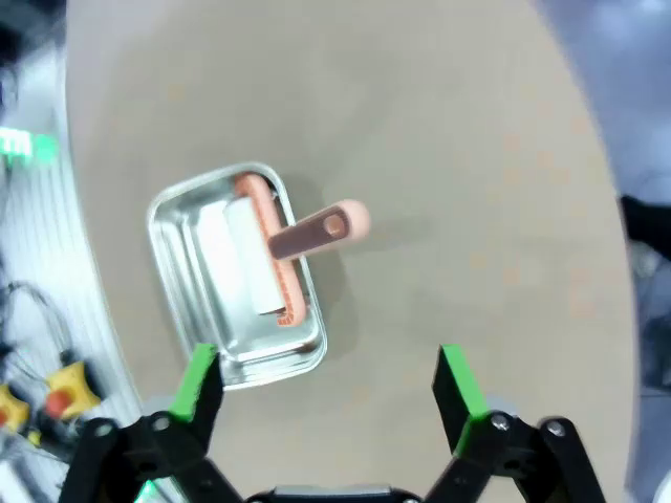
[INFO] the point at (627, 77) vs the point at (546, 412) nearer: the point at (546, 412)
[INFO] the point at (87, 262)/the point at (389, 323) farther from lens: the point at (87, 262)
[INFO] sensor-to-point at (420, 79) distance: 35.6 cm
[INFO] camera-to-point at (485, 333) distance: 36.6 cm
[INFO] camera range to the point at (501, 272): 36.2 cm
